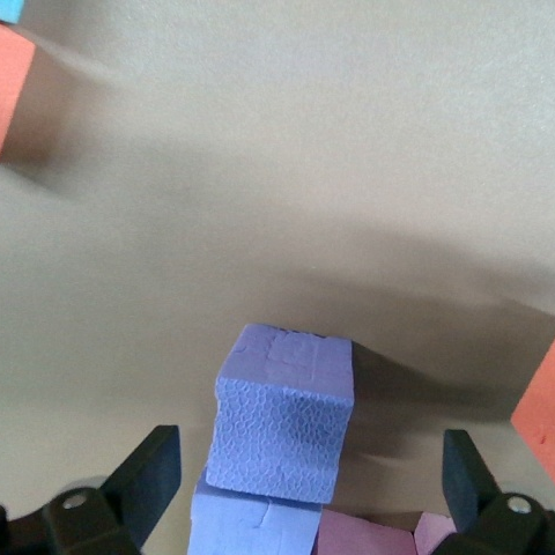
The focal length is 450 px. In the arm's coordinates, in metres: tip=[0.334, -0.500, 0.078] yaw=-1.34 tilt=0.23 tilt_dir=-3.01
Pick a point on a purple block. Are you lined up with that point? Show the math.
Purple block: at (287, 411)
Where the gripper would land: (317, 411)
Offset right in the image ≈ -0.013 m
Offset up in the image ≈ 0.001 m
Image right, in the arm's axes = (cos(yaw), sin(yaw)) = (cos(-1.34), sin(-1.34)) = (0.229, -0.973)
Image up, in the arm's axes = (-sin(yaw), cos(yaw)) = (0.973, 0.229)
Move = offset right × image right + offset up × image up = -0.013 × (0.229, -0.973) + 0.001 × (0.973, 0.229) = (-0.002, 0.013) m
New position = tip + move = (0.334, -0.500) + (-0.002, 0.013) = (0.332, -0.487) m
Distance to move = √((-0.002)² + 0.013²) = 0.013 m
Lined up (within 0.02 m)? 0.013 < 0.02, so yes
